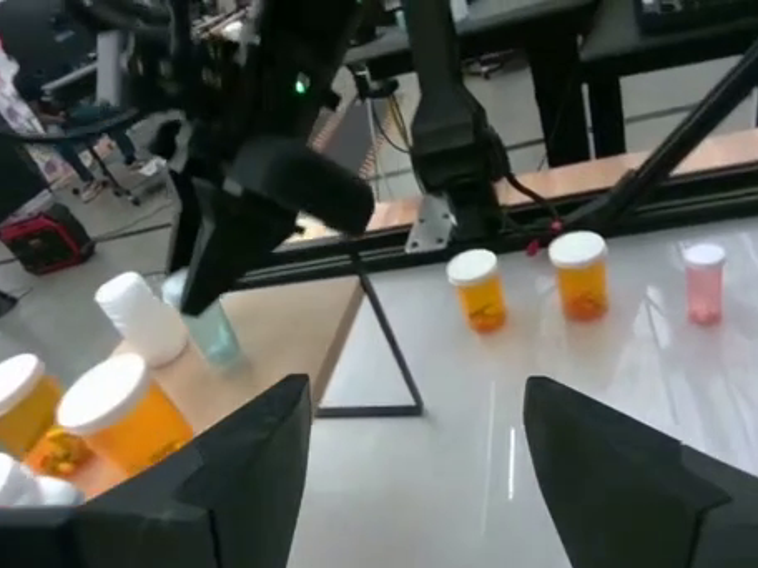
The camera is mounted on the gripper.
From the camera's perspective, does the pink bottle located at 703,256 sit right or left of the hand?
right
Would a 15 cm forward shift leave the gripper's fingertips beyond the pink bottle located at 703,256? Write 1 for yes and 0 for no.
0
